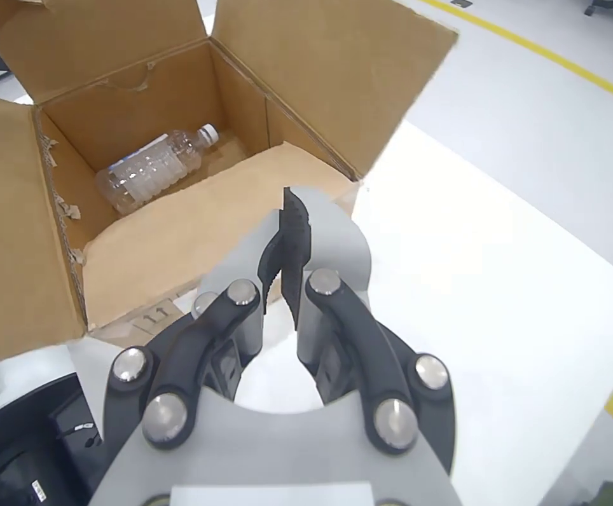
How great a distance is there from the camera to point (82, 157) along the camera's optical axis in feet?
1.213

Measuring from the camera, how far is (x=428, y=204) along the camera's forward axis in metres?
0.437

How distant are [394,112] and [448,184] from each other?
269 mm

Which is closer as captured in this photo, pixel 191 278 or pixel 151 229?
pixel 191 278

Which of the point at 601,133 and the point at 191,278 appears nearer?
the point at 191,278

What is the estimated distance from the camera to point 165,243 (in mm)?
248

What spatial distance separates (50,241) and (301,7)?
29.2cm

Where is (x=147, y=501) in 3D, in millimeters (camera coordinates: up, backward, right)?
(-44, -55, -28)

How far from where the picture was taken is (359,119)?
244 mm

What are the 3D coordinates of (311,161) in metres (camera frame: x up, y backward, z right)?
(0.086, -0.288, 0.002)

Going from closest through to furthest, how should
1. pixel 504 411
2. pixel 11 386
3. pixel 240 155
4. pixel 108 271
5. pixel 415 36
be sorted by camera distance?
pixel 415 36
pixel 108 271
pixel 504 411
pixel 240 155
pixel 11 386

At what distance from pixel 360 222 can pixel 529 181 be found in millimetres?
1174

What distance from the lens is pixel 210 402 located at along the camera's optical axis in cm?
6.6

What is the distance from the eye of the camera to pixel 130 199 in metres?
0.384

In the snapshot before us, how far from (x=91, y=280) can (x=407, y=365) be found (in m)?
0.250

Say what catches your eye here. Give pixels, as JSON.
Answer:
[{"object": "clear plastic bottle", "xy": [156, 166]}]

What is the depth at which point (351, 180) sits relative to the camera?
261 mm

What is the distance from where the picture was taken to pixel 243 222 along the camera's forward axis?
0.248 metres
